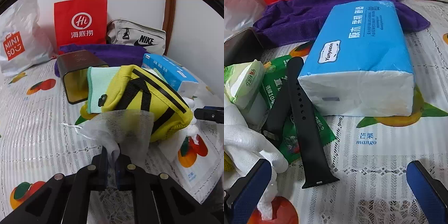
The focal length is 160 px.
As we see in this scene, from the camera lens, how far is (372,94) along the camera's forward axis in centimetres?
12.0

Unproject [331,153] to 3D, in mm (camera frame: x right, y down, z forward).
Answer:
(-4, 36, 137)

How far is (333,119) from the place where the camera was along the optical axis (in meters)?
0.157

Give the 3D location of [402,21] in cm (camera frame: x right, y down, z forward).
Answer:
(9.8, -13.6, 20.3)

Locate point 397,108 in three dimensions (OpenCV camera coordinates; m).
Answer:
(0.051, -0.003, 0.131)

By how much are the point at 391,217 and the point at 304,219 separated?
68mm

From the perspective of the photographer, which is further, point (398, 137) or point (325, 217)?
point (398, 137)

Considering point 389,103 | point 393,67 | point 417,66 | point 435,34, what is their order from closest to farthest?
point 393,67 < point 389,103 < point 417,66 < point 435,34

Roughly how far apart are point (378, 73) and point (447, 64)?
0.425 feet

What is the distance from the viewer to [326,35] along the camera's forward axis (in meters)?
0.147

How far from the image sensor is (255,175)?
0.083 meters

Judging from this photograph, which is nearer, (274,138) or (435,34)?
(274,138)

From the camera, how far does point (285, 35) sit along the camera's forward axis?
0.864ft

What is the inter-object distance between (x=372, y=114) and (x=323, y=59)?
6.3 cm

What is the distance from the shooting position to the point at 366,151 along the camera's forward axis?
0.130 m

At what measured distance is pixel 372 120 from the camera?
5.70 inches

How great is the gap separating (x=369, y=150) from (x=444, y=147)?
0.216ft

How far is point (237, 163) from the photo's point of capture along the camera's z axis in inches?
4.49

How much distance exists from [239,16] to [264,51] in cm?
24.9

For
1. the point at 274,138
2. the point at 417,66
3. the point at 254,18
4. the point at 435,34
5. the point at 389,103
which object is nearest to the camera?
the point at 389,103

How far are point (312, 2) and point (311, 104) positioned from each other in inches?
14.62

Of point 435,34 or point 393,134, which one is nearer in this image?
point 393,134

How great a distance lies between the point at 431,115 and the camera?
13.3cm
